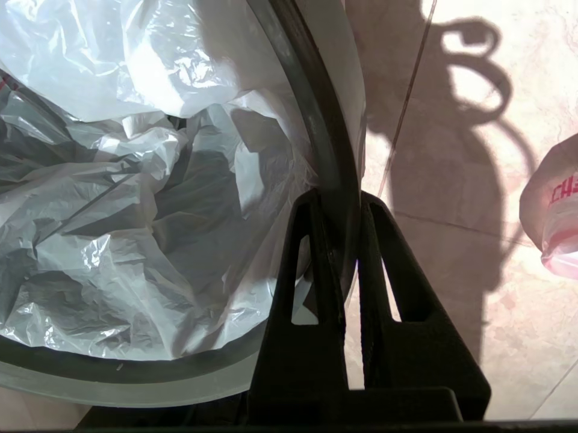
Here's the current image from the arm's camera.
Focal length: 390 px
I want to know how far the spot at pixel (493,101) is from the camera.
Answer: That's 33.9 centimeters.
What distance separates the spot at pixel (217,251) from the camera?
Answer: About 19.2 centimeters from the camera.
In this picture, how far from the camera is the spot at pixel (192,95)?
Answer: About 15.9 centimeters.
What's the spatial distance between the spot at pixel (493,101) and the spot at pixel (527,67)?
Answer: Around 3.6 centimeters, point to point.
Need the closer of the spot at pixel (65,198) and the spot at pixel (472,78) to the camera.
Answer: The spot at pixel (65,198) is nearer.
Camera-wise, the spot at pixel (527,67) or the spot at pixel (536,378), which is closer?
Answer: It looks like the spot at pixel (527,67) is nearer.
